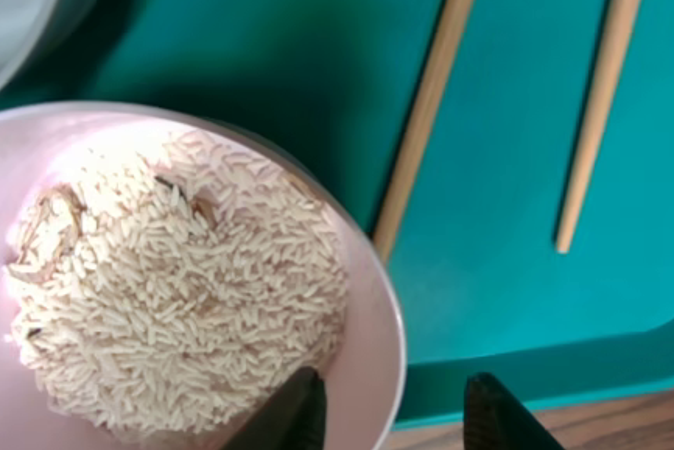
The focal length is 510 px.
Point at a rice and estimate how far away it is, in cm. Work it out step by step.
Position in the image: (175, 277)
Opposite edges: (14, 318), (339, 261)
Size in the image = sqrt((339 - 14)**2 + (318 - 261)**2) = 330 px
Physical size ~ 9.2 cm
Distance from the camera = focal length * physical size / size in the image = 510 * 9.2 / 330 = 14.2 cm
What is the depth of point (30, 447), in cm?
13.6
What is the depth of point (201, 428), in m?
0.15
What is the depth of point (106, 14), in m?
0.13
